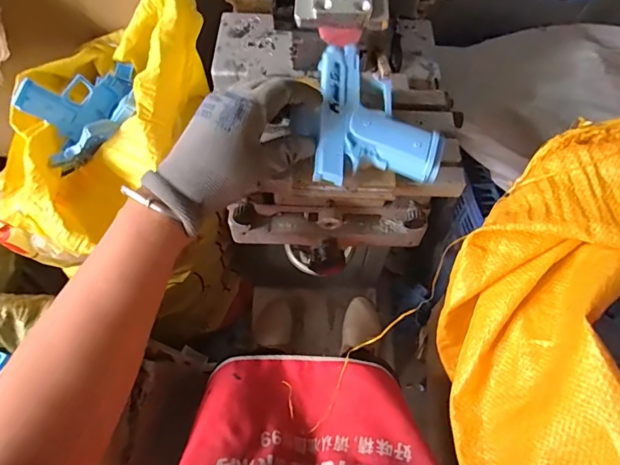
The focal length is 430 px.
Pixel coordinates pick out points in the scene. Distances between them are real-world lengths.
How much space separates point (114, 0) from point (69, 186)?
0.295 m

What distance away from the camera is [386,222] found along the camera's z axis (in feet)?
1.427

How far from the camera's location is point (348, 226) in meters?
0.437

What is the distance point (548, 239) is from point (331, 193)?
0.603ft

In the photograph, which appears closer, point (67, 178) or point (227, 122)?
point (227, 122)

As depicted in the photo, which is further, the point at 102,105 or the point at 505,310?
the point at 102,105

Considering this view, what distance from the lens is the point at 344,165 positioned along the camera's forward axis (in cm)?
35.1

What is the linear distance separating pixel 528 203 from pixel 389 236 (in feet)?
0.434

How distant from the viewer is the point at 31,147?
1.949 feet

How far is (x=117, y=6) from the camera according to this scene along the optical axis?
0.679 metres

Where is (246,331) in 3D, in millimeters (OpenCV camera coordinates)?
(-160, 250, 1090)

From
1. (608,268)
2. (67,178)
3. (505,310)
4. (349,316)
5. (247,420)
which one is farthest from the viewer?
(349,316)

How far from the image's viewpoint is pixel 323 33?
33.4cm

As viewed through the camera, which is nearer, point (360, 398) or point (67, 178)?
point (360, 398)

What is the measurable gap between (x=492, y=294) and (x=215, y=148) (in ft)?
0.830

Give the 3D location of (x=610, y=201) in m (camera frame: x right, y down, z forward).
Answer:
(0.230, -0.024, 0.324)

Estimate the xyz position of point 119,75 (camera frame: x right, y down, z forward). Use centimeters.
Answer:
(-30.2, -25.0, 69.3)

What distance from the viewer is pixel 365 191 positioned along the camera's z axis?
1.202 ft

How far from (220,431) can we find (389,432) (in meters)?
0.217

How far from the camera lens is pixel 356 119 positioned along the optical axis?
1.177 ft

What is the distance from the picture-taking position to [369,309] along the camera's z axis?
41.19 inches

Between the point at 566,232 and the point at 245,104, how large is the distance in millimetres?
257

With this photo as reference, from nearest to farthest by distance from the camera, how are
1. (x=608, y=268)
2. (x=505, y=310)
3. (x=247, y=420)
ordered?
(x=608, y=268) < (x=505, y=310) < (x=247, y=420)
